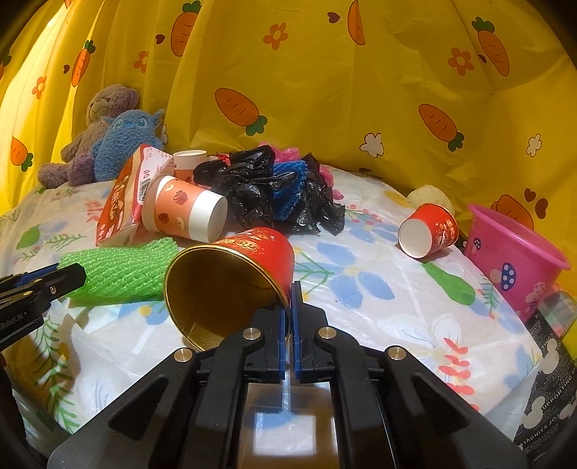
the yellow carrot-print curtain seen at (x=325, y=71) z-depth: 384 millimetres
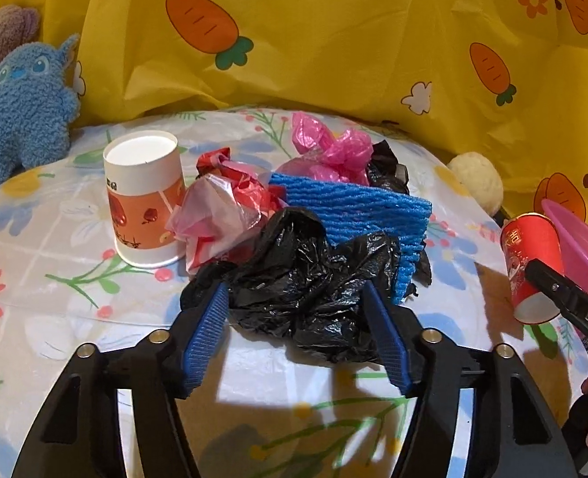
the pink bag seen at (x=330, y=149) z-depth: 196 millimetres
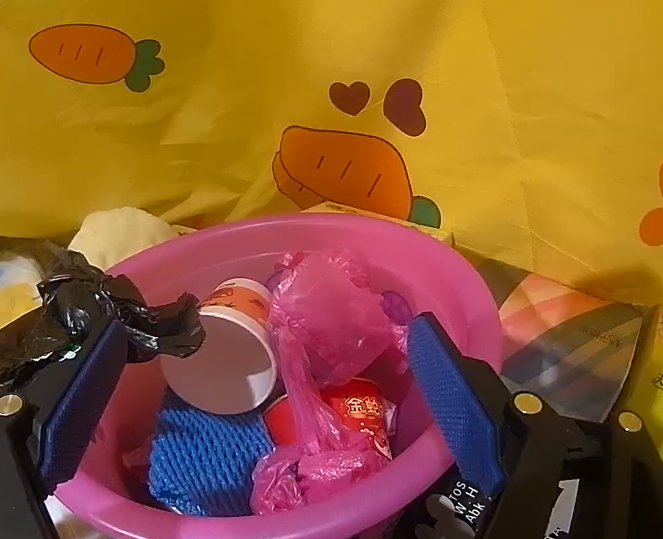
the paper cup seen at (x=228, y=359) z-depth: 225 millimetres
